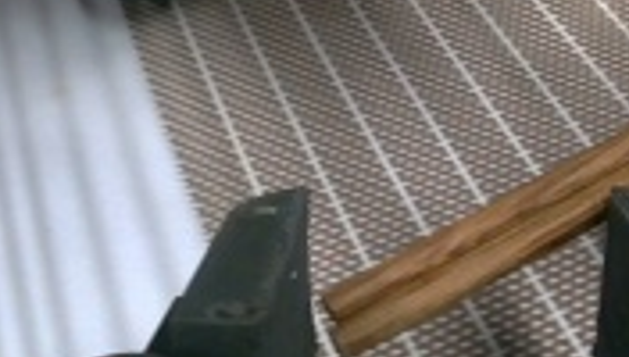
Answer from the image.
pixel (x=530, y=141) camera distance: 154 mm
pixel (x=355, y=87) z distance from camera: 169 mm
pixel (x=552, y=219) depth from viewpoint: 87 mm
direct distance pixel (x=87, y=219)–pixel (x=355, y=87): 61 mm
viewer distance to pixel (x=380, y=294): 82 mm
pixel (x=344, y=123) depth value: 163 mm
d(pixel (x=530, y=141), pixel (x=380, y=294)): 83 mm
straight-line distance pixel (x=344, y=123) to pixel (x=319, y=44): 25 mm
